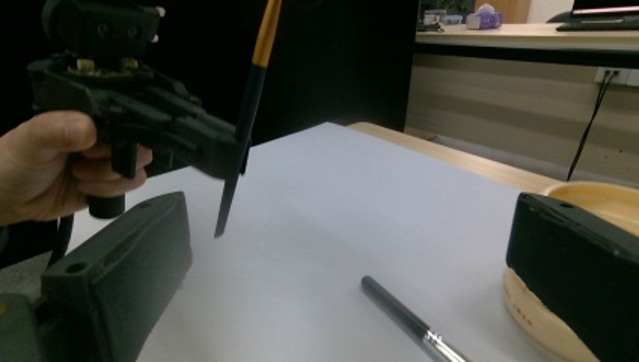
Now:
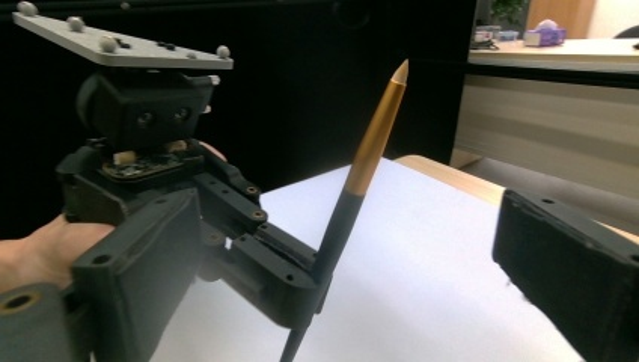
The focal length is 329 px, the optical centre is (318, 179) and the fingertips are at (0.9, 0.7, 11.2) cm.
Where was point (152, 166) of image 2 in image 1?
[110, 72]
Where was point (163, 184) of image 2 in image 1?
[120, 89]
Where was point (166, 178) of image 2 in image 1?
[122, 85]
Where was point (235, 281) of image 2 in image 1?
[178, 146]
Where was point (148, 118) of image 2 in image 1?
[105, 30]
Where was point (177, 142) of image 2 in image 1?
[130, 59]
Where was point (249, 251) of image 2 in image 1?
[187, 122]
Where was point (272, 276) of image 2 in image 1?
[203, 137]
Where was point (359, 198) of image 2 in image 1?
[262, 70]
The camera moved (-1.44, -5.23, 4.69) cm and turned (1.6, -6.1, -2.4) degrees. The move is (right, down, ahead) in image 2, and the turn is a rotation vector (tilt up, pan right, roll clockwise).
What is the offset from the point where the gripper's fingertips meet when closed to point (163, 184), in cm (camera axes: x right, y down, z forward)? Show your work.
Same point in image 1: (120, 89)
Lens distortion: small
With the camera's turn undone = (120, 89) rotated by (-1.6, 6.1, 2.4) degrees = (170, 96)
Disparity in y = 96 - 184 = -88 px
Pixels from centre = 96 - 179 = -83 px
Depth = (focal length * move down - pixels from centre * move ahead) / disparity = (329 * (-5.23) - (-83) * 4.69) / (-88) = (-1720.67 - (-389.27)) / (-88) = -1331.4 / (-88) = 15.1 cm
Right of the camera = (x - centre x) * depth / focal length = (163 - 318) * 15.1 / 329 = -7.1 cm
Down from the camera = (y - centre y) * depth / focal length = (184 - 179) * 15.1 / 329 = 0.2 cm
Offset = (right, down, depth) - fingertips = (-7.1, 0.2, 15.1) - (0.9, 0.7, 11.2) = (-8.0, -0.5, 3.9) cm
Between the fingers? no
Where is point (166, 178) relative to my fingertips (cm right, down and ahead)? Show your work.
Same point in image 1: (122, 85)
Lens distortion: small
With the camera's turn undone = (122, 85) rotated by (-1.6, 6.1, 2.4) degrees = (172, 93)
Disparity in y = 93 - 178 = -85 px
Pixels from centre = 93 - 179 = -86 px
Depth = (focal length * move down - pixels from centre * move ahead) / disparity = (329 * (-5.23) - (-86) * 4.69) / (-85) = (-1720.67 - (-403.34)) / (-85) = -1317.33 / (-85) = 15.5 cm
Right of the camera = (x - centre x) * depth / focal length = (166 - 318) * 15.5 / 329 = -7.2 cm
Down from the camera = (y - centre y) * depth / focal length = (178 - 179) * 15.5 / 329 = 0.0 cm
Offset = (right, down, depth) - fingertips = (-7.2, 0.0, 15.5) - (0.9, 0.7, 11.2) = (-8.1, -0.7, 4.3) cm
Between the fingers? no
